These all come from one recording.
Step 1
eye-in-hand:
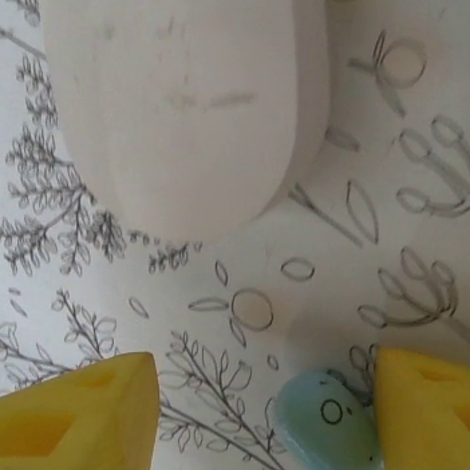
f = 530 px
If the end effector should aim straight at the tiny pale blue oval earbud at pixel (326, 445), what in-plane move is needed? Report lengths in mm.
right 11, down 11
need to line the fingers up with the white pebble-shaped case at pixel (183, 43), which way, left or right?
left
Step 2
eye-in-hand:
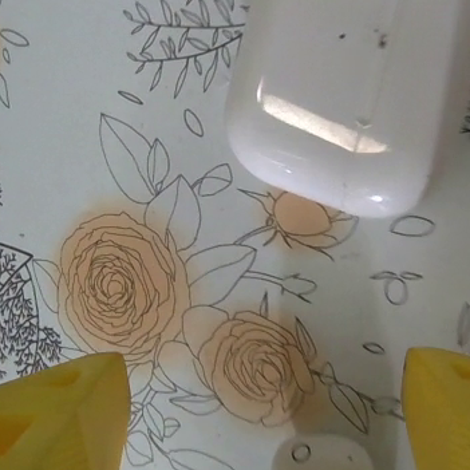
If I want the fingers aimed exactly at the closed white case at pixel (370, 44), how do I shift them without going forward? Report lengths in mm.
right 17, up 55
